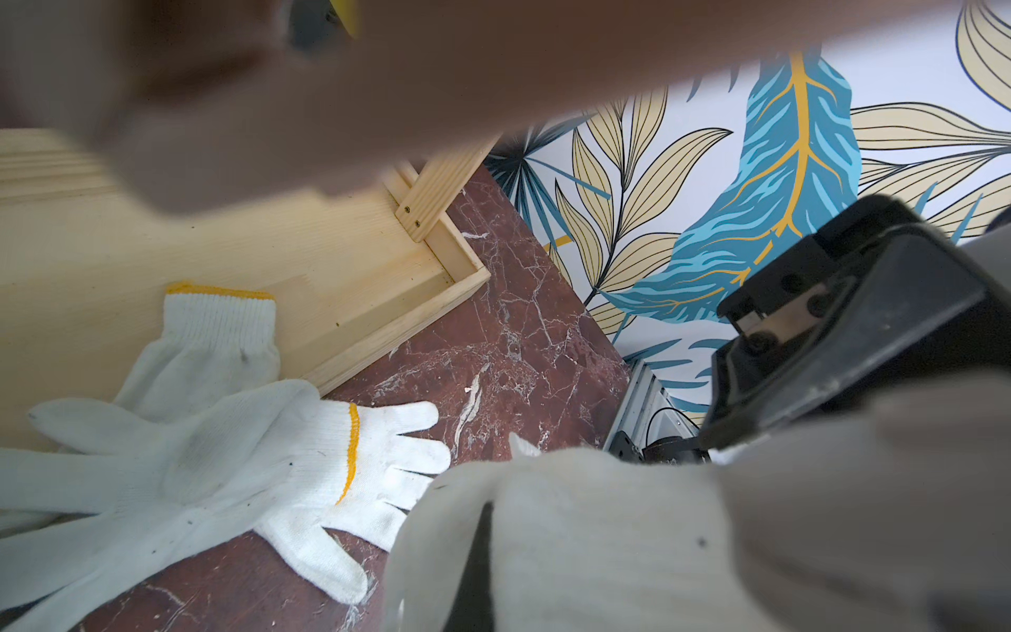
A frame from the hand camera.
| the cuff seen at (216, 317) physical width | 48 mm |
